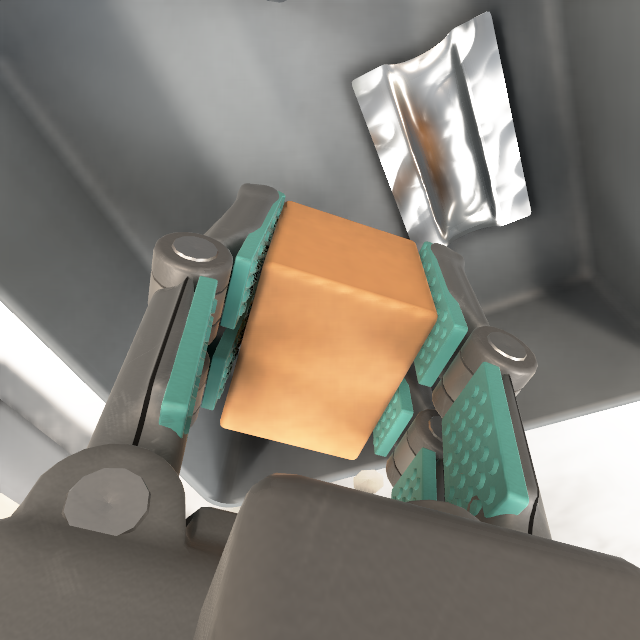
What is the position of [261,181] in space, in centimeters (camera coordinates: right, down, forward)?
(-2.2, -5.2, 16.8)

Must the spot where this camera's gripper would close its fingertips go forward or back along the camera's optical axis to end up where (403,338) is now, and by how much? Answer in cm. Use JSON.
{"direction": "back", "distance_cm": 2.4}

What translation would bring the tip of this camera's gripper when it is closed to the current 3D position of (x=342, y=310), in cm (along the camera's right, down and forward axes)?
(0.3, 0.0, -2.8)

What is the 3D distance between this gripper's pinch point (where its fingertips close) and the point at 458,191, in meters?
0.067

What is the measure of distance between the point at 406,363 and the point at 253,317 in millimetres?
42

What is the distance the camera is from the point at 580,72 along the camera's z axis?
0.445 ft

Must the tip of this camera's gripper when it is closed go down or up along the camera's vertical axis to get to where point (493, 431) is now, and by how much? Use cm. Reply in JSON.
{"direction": "down", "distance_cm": 2.2}

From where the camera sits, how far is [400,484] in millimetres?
116

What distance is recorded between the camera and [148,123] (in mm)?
157

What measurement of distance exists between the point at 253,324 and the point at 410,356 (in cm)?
4.1

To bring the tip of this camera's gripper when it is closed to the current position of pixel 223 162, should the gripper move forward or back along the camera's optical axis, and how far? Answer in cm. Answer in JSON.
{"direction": "forward", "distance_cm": 2.8}

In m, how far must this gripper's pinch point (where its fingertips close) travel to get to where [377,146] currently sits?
0.063

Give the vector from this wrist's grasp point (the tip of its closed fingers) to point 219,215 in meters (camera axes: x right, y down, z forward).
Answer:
(-0.042, -0.039, 0.040)

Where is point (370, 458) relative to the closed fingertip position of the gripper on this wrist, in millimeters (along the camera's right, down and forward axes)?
(16, 54, 27)

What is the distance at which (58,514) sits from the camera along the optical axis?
4.4 cm

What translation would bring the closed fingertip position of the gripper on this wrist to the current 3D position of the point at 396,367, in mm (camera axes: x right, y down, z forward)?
(18, 15, -18)

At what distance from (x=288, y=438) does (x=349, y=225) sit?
0.224ft

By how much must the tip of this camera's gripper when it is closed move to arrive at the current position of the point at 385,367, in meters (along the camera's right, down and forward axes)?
(0.015, 0.015, -0.018)

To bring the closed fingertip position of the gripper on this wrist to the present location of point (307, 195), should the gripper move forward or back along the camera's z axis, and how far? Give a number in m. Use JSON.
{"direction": "forward", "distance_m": 0.034}

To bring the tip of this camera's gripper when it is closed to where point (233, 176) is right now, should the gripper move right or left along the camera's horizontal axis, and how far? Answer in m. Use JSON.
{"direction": "left", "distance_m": 0.035}
